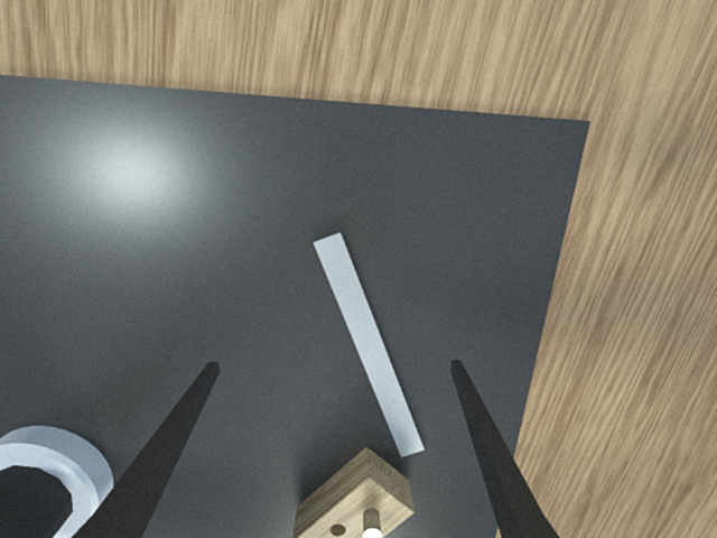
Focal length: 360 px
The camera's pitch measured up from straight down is 16°.
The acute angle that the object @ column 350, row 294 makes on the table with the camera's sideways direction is 70°.
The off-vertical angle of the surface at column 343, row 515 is 90°.
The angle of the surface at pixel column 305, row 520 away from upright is 0°.
